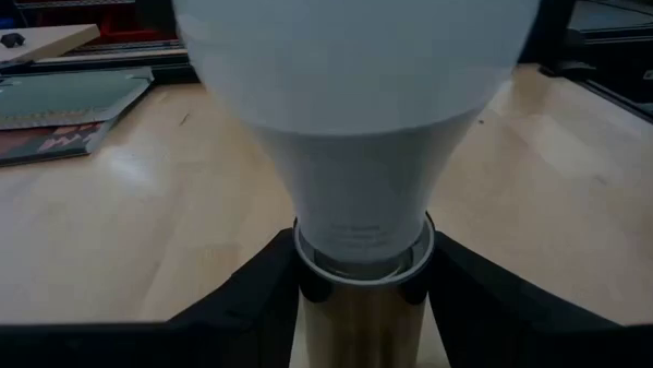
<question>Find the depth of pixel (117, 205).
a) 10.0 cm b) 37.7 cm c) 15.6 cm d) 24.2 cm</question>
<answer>d) 24.2 cm</answer>
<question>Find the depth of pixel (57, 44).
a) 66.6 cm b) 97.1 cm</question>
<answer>a) 66.6 cm</answer>
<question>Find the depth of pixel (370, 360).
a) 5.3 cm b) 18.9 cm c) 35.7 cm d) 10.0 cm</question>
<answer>d) 10.0 cm</answer>
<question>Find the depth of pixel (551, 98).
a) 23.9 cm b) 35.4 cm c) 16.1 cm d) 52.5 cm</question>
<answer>b) 35.4 cm</answer>
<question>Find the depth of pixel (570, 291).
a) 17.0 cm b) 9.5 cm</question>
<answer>a) 17.0 cm</answer>
